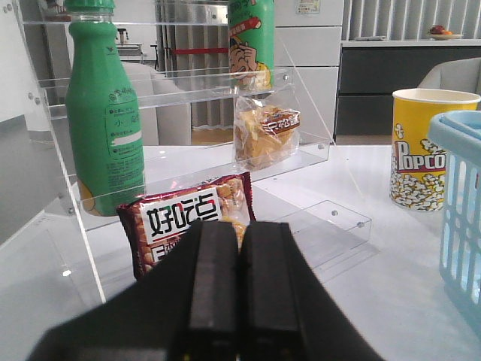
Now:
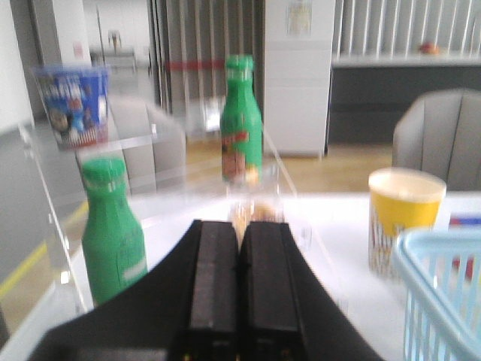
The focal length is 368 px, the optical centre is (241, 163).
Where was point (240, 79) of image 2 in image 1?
out of view
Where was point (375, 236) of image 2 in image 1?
[400, 157]
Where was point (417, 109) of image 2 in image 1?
[433, 73]
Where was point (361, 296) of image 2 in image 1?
[385, 222]
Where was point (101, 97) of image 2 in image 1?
out of view
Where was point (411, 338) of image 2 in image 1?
[452, 236]
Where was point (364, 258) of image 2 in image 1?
[386, 191]
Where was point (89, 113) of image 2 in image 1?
out of view
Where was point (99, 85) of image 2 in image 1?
out of view
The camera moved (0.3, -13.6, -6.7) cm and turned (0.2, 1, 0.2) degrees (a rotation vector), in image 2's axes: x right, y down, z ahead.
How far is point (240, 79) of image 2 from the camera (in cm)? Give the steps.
In image 1: out of view, so can't triangulate
Estimated depth ≈ 52.0 cm
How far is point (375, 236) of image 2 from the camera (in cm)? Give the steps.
In image 1: (400, 157)
Lens distortion: small
Without the rotation = (400, 157) rotated by (-0.2, -1, -0.2) degrees = (392, 158)
Parallax in y = 158 - 236 = -78 px
Pixels from centre = 158 - 163 = -5 px
Depth = (focal length × move down - pixels from centre × move ahead) / parallax = (368 × (-13.6) - (-5) × (-6.7)) / (-78) = (-5004.8 - 33.5) / (-78) = -5038.3 / (-78) = 64.6 cm
